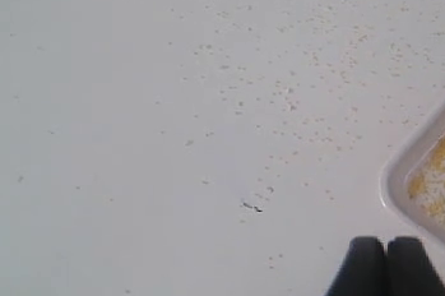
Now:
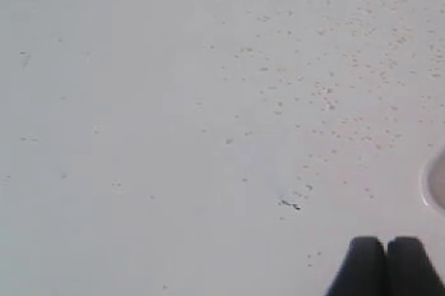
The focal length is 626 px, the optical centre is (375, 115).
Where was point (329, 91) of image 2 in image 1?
[291, 90]
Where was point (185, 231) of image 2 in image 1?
[149, 233]
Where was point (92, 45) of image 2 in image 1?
[49, 40]
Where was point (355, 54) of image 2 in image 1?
[316, 52]
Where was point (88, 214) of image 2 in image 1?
[50, 217]
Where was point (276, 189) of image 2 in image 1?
[238, 190]
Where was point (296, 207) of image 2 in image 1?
[257, 209]
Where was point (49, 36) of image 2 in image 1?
[4, 30]
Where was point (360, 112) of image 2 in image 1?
[321, 112]
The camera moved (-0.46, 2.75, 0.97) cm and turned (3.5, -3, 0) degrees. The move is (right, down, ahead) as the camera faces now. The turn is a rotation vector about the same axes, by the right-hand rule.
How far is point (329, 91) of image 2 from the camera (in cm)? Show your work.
In image 1: (291, 90)
Lens distortion: small
Without the rotation = (291, 90) rotated by (-3.5, 3, 0) degrees = (324, 128)
Disparity in y = 128 - 91 = 37 px
Pixels from centre = 128 - 115 = 13 px
Depth = (focal length · move down - pixels from centre · move ahead) / disparity = (626 · 2.75 - 13 · 0.97) / 37 = (1721.5 - 12.61) / 37 = 1708.89 / 37 = 46.2 cm
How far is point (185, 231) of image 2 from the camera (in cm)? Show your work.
In image 1: (149, 233)
Lens distortion: small
Without the rotation = (149, 233) rotated by (-3.5, 3, 0) degrees = (183, 271)
Disparity in y = 271 - 231 = 40 px
Pixels from centre = 271 - 115 = 156 px
Depth = (focal length · move down - pixels from centre · move ahead) / disparity = (626 · 2.75 - 156 · 0.97) / 40 = (1721.5 - 151.32) / 40 = 1570.18 / 40 = 39.3 cm
